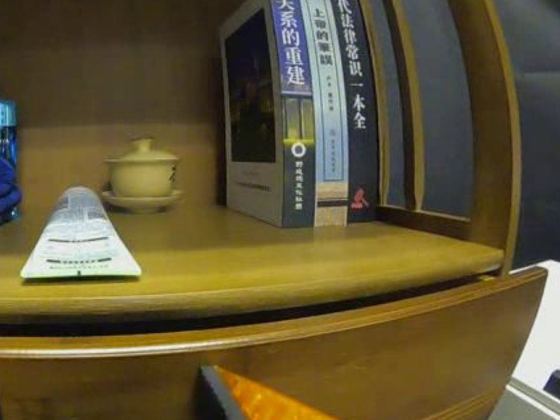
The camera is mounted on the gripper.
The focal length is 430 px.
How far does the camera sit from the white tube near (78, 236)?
0.227 metres.
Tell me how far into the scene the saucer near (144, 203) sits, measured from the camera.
0.434 metres.
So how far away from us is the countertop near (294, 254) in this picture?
0.274 metres.
